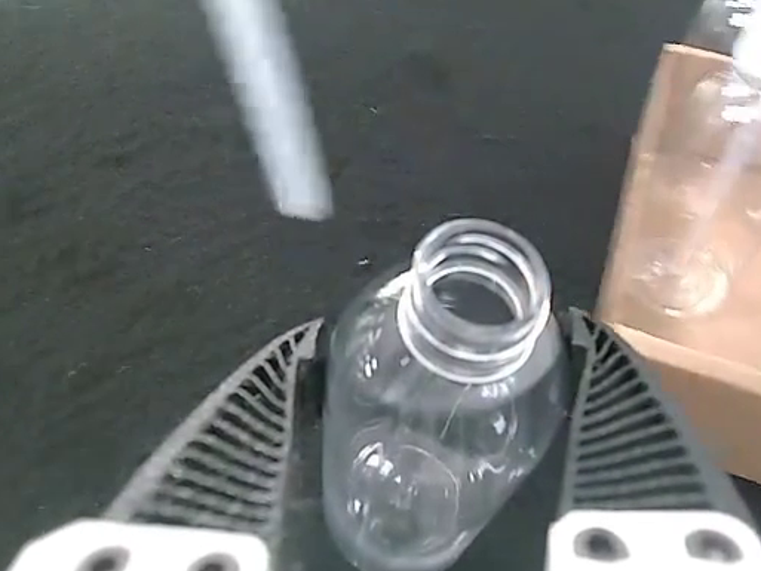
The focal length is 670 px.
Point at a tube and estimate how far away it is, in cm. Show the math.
Position in the image: (251, 48)
Endpoints: (219, 51), (286, 29)
Apparent size = √((286 - 219)² + (51 - 29)²) = 71 px
Physical size ≈ 3.5 cm
Depth = focal length × physical size / apparent size = 670 × 3.5 / 71 = 33.0 cm
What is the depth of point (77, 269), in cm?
25.1
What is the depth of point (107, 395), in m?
0.22
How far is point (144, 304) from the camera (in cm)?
24.3
